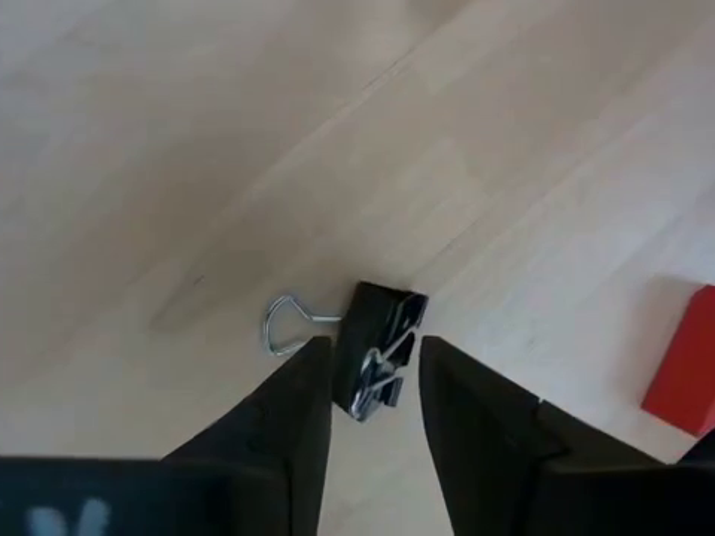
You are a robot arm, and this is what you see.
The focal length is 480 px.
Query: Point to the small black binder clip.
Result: [386, 320]
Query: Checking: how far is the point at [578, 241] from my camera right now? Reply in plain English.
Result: That's 16.5 cm.
